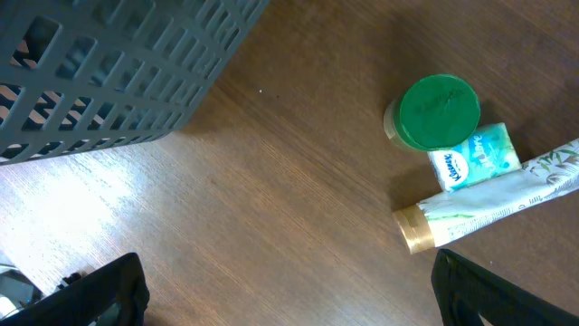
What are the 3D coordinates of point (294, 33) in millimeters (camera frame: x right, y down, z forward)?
(4, -157, 351)

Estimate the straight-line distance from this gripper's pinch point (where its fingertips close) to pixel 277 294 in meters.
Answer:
0.301

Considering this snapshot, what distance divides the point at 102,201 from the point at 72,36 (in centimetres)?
31.6

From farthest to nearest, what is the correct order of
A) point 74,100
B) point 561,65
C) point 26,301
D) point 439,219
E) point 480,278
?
point 26,301, point 561,65, point 439,219, point 74,100, point 480,278

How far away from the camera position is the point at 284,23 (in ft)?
1.157

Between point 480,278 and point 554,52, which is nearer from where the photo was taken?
point 480,278

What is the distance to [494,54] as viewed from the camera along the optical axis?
32.0 cm

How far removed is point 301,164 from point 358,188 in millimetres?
73

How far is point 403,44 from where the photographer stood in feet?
1.096

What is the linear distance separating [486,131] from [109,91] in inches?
13.25

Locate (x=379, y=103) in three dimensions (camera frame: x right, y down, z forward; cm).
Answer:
(10.2, -7.0, 34.0)

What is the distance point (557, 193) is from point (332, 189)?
0.722 feet

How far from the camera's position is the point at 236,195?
0.369 m

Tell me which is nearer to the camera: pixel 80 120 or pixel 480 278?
pixel 480 278

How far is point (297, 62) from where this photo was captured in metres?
0.352

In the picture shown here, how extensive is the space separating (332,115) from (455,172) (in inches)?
5.73

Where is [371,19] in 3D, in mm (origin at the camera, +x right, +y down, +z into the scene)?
(93, -167, 338)

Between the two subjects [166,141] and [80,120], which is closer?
[80,120]

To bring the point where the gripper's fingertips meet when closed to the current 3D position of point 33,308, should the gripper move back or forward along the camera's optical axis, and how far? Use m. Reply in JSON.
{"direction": "back", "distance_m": 0.034}

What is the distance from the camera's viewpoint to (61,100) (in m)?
0.165

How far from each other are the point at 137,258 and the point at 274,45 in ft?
1.041

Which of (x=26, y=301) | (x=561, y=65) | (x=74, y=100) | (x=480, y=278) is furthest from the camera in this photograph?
(x=26, y=301)

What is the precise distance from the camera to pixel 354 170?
34.7cm

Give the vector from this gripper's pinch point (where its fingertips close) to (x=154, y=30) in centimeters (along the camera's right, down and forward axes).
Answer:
(-8.9, -12.1, 9.6)

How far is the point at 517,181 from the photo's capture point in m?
0.290

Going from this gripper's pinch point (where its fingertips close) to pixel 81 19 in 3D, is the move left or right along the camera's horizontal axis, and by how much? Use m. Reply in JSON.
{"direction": "left", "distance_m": 0.101}

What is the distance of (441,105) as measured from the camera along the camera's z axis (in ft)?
0.818
